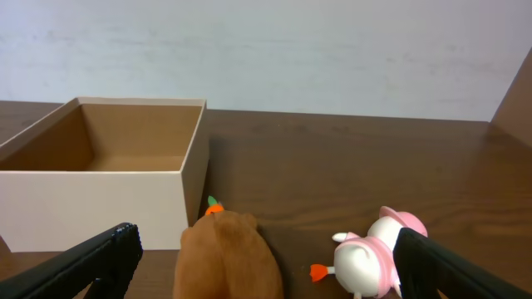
Does the duck at (371, 254) lie on the left-hand or right-hand side of the gripper? right
Tell me the gap between the fingertips and the brown plush at (229, 257). [cm] about 11.2 centimetres
Give the along-axis distance from the fingertip plane to the duck at (371, 254). [cm] about 10.6 centimetres
To aim at the duck at (371, 254), must I shift up or down in what my camera sees? down
